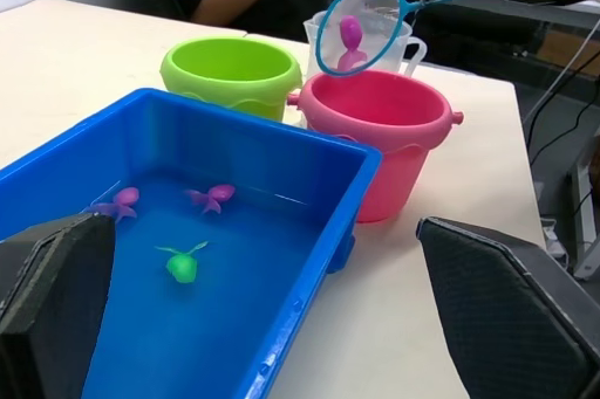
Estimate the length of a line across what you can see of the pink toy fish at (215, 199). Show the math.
Actual size ≈ 3.0 cm
Endpoints: (193, 203), (231, 197)
Size in pixels = √((231 - 193)² + (203 - 197)²) = 38 px
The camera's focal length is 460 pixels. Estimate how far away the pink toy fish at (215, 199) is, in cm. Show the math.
Distance = focal length · actual size / size in pixels = 460 · 3.0 / 38 = 36.3 cm
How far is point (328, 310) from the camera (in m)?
0.291
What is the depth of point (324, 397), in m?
0.246
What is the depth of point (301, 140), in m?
0.316
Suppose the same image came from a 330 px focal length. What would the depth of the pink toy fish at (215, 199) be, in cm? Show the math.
Distance = focal length · actual size / size in pixels = 330 · 3.0 / 38 = 26.1 cm
